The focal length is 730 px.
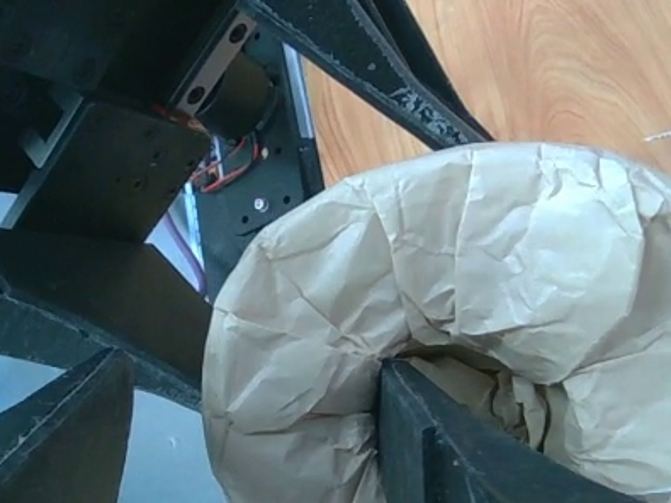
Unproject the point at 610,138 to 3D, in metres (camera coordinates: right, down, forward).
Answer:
(0.151, -0.062, 0.416)

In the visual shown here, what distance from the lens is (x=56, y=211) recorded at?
180 millimetres

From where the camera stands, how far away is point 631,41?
0.420 meters

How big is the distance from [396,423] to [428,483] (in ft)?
0.079

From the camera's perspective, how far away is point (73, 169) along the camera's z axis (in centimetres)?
17.4

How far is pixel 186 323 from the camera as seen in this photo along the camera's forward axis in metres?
0.190

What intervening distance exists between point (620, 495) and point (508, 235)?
0.055 metres

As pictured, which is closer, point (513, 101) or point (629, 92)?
point (629, 92)

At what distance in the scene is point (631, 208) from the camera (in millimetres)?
120

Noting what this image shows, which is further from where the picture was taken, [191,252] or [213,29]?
[191,252]

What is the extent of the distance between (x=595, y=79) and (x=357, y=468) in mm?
354

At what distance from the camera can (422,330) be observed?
13.1 centimetres

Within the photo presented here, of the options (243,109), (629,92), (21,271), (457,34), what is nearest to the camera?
(21,271)

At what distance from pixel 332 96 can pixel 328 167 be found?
0.175ft

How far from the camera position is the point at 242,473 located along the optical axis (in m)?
0.131

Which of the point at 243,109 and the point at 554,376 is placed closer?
the point at 554,376

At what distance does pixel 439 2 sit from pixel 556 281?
41.0 cm

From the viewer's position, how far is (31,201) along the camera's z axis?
0.565 feet

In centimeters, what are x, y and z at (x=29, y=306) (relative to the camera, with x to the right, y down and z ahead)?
(-6.7, 1.2, 15.5)

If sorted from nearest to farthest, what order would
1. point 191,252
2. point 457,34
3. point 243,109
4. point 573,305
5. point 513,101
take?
point 573,305
point 513,101
point 457,34
point 243,109
point 191,252

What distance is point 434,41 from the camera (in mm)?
493

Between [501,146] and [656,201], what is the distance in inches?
1.05

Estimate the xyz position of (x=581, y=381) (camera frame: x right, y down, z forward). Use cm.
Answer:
(4.1, 2.2, 12.6)
